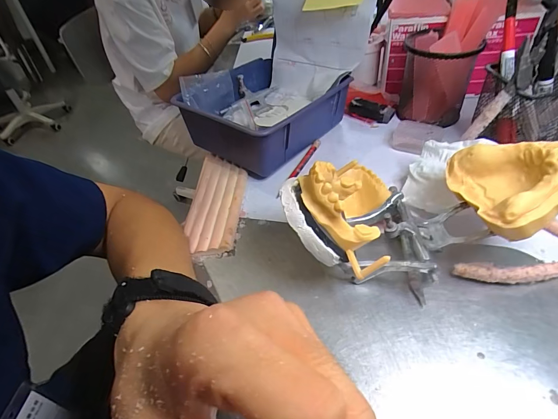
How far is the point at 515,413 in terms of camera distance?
20.9 cm

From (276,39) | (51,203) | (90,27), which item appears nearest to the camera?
(51,203)

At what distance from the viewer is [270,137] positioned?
1.131 ft

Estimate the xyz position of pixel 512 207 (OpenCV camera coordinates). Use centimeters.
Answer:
(15.5, -0.1, 22.4)

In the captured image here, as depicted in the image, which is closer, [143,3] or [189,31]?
[143,3]

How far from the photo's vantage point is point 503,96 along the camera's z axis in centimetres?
31.0

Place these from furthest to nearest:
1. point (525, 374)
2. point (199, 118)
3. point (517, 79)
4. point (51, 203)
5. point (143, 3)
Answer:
point (143, 3), point (199, 118), point (517, 79), point (51, 203), point (525, 374)

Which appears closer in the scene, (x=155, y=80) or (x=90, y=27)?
(x=155, y=80)

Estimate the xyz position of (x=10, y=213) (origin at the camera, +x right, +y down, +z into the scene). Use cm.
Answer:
(-19.3, 0.3, 24.2)

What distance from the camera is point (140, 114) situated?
3.414 ft

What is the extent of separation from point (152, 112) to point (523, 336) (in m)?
1.047

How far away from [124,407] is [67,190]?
0.227 m

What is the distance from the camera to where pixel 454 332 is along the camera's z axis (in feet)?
0.813

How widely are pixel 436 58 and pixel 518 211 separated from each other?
9.26 inches

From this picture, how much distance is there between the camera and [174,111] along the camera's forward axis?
1.012m

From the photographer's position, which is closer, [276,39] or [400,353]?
[400,353]

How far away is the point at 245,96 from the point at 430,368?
393 millimetres

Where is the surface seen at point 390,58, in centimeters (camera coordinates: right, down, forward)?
(15.6, -21.1, 47.0)

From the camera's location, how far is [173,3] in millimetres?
1010

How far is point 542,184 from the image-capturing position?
0.230m

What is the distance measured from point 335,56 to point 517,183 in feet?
0.894

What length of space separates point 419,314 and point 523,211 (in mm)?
102

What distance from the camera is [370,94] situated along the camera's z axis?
1.679 ft
